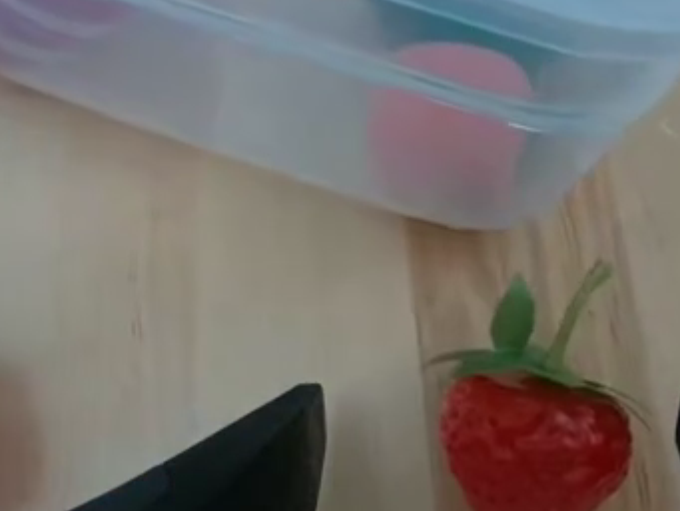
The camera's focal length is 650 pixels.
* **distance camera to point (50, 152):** 14.8 centimeters
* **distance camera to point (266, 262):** 13.5 centimeters
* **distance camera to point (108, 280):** 13.6 centimeters
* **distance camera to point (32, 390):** 12.9 centimeters
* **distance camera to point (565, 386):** 10.0 centimeters
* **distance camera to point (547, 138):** 7.8 centimeters
